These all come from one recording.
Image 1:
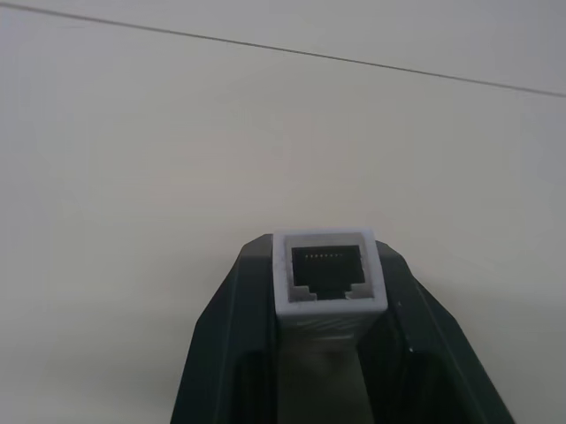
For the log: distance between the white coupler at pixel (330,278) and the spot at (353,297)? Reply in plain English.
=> Straight-line distance, the white coupler at pixel (330,278) to the spot at (353,297): 0.6 cm.
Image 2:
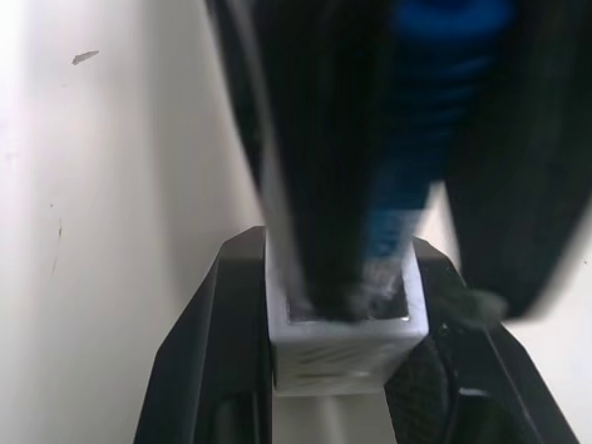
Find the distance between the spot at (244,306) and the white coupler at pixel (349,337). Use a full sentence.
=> Between the spot at (244,306) and the white coupler at pixel (349,337), the distance is 1.4 cm.
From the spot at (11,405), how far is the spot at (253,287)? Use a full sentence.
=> The segment joining the spot at (11,405) and the spot at (253,287) has a length of 5.8 cm.
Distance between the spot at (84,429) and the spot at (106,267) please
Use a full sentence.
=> The real-world distance between the spot at (84,429) and the spot at (106,267) is approximately 3.1 cm.
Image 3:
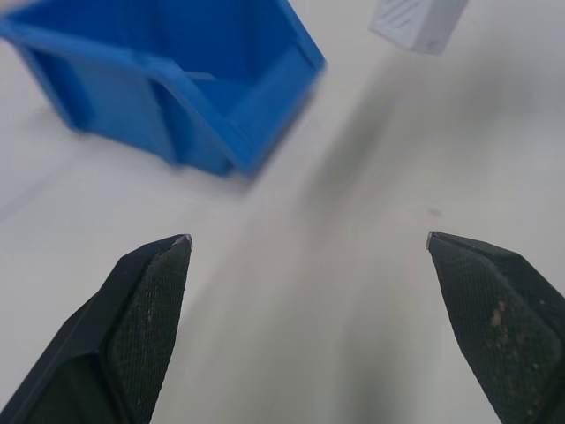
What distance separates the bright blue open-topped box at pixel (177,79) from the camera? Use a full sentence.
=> From the lens, the bright blue open-topped box at pixel (177,79) is about 17.2 cm away.
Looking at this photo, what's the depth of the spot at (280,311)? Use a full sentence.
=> From the lens, the spot at (280,311) is about 16.8 cm away.
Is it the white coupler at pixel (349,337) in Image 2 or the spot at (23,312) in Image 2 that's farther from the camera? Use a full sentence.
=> From the camera's viewpoint, the farther of the white coupler at pixel (349,337) in Image 2 and the spot at (23,312) in Image 2 is the spot at (23,312) in Image 2.
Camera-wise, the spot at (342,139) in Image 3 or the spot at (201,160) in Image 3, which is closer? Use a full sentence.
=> The spot at (342,139) in Image 3 and the spot at (201,160) in Image 3 differ in depth, and the closer of them is the spot at (201,160) in Image 3.
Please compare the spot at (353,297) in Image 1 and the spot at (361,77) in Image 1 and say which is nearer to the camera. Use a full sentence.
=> Looking at the spot at (353,297) in Image 1 and the spot at (361,77) in Image 1, the camera sits closer to the spot at (353,297) in Image 1.
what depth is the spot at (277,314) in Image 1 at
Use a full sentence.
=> The spot at (277,314) in Image 1 appears at a camera distance of 6.4 cm.
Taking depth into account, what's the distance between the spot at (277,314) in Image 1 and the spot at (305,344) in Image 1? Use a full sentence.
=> From the spot at (277,314) in Image 1 to the spot at (305,344) in Image 1 it is 2.0 cm.
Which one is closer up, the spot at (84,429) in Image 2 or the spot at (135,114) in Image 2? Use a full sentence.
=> Between the spot at (84,429) in Image 2 and the spot at (135,114) in Image 2, the one closer to the camera is the spot at (84,429) in Image 2.
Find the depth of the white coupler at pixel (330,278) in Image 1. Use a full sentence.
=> The depth of the white coupler at pixel (330,278) in Image 1 is 7.0 cm.
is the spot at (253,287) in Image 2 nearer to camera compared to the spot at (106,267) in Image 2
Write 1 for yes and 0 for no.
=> 1
